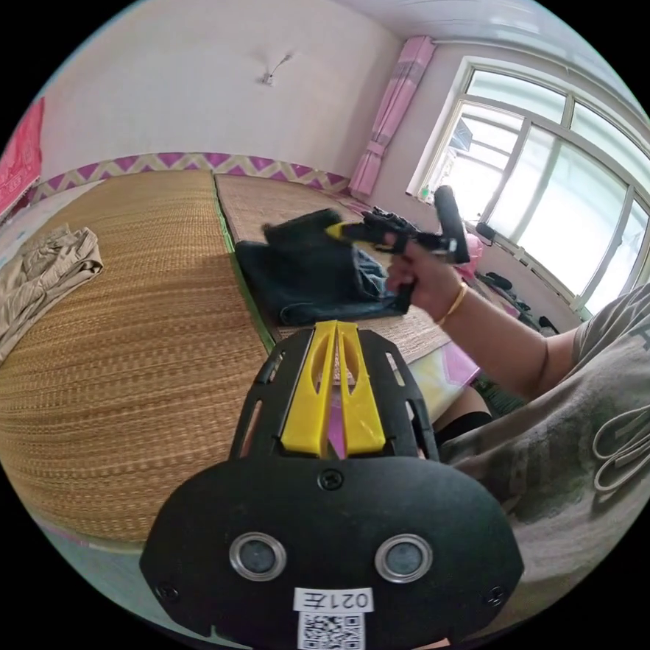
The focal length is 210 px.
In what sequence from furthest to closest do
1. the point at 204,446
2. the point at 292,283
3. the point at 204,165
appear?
the point at 204,165 > the point at 292,283 > the point at 204,446

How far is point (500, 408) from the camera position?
1526mm

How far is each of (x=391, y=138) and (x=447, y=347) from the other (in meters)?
2.93

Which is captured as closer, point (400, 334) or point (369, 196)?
point (400, 334)

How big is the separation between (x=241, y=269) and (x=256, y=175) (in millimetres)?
2387

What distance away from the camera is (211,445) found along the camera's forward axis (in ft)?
0.75

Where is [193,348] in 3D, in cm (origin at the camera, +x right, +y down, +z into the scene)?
(-23.2, 4.2, 32.5)

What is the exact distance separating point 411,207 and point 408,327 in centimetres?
225.7

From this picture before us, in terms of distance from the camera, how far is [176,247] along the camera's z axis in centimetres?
52.1

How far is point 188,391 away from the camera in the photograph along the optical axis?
27.0 cm

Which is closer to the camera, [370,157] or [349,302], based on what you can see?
[349,302]

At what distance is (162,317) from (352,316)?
42.4 centimetres

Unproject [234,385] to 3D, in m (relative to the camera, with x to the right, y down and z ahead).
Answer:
(-0.145, 0.096, 0.307)

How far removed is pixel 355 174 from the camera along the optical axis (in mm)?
2403

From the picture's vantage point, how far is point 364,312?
20.51 inches

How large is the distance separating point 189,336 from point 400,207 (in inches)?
105.79

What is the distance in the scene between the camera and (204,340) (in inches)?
13.62

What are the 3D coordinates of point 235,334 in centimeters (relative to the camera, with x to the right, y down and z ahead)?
(-17.3, 1.9, 38.1)

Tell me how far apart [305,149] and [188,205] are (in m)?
2.13

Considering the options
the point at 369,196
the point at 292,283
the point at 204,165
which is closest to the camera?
the point at 292,283

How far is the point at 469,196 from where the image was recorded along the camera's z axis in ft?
5.63

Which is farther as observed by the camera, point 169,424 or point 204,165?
point 204,165

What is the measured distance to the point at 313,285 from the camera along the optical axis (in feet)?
1.68
